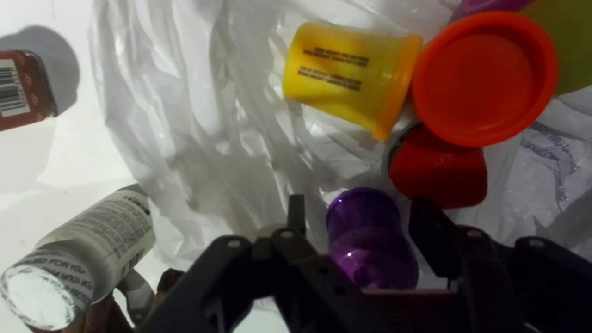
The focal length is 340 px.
How far off is the purple jar near [369, 241] from point [415, 139]?
5.6 centimeters.
How far is point [37, 168] located from point [35, 156]?
0.9 centimeters.
Is point [35, 156] or is the purple jar near [369, 241] the farther one from the camera?
Point [35, 156].
Less than 36 centimeters between the lens and point [415, 139]?
Yes.
How much distance separates the camera from point [37, 168]?
24.0 centimeters.
